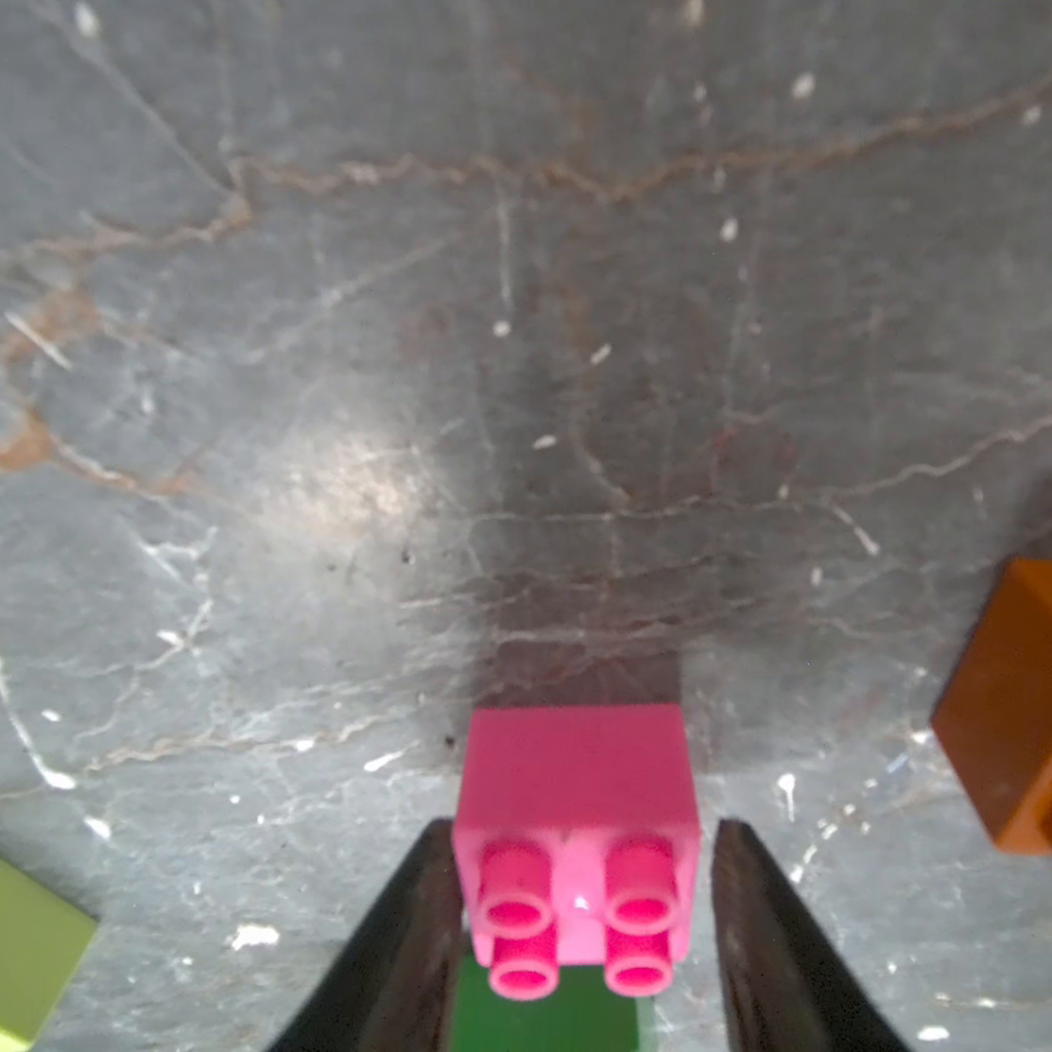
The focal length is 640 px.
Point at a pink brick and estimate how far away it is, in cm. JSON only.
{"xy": [577, 821], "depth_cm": 8.1}
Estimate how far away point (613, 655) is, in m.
0.09
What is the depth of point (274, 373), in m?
0.07
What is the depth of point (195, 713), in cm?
9.5
